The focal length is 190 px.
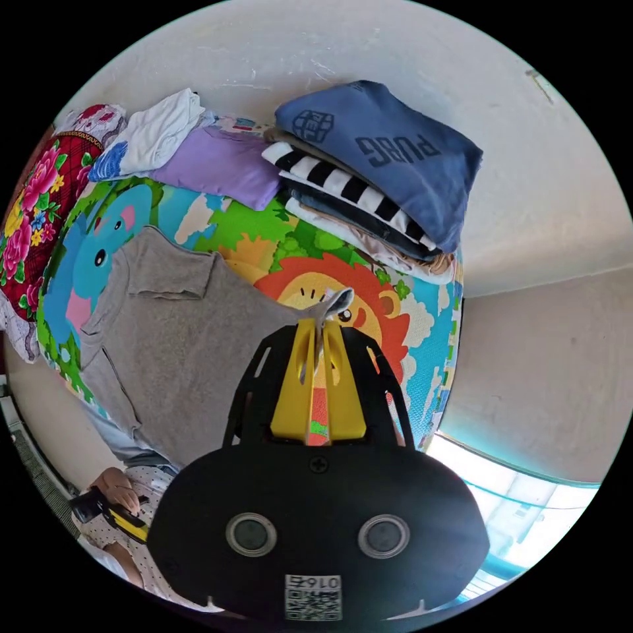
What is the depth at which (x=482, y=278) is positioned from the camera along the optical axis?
1.165m

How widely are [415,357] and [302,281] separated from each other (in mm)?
459

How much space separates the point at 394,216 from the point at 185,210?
60.7 centimetres

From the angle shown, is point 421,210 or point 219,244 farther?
point 219,244

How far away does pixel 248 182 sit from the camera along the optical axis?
43.4cm

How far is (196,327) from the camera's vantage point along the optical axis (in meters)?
0.387

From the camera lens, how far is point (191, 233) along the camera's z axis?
1.436ft

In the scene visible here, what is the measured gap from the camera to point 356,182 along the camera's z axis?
0.355 meters

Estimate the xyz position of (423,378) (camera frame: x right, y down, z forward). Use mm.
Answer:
(381, 199, 600)

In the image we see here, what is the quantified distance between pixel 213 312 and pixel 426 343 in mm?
684

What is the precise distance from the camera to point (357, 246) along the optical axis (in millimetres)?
556

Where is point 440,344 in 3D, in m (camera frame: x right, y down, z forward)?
(0.472, 0.082, 0.635)

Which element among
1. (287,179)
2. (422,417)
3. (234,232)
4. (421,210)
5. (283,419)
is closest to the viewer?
(283,419)

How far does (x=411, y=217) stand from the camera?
0.348 m

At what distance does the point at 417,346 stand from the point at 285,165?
0.677 meters

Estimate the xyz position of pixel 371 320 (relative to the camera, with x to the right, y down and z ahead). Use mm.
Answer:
(162, -8, 561)

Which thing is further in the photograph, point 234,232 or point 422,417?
point 422,417

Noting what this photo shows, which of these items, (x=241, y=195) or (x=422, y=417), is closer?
(x=241, y=195)

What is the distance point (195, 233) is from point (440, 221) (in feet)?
2.111

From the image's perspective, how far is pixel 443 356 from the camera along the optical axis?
2.090 feet

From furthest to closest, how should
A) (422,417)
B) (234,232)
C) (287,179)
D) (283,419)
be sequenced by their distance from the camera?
(422,417) → (234,232) → (287,179) → (283,419)

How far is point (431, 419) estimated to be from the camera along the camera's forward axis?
605 mm

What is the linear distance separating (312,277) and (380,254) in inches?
8.47
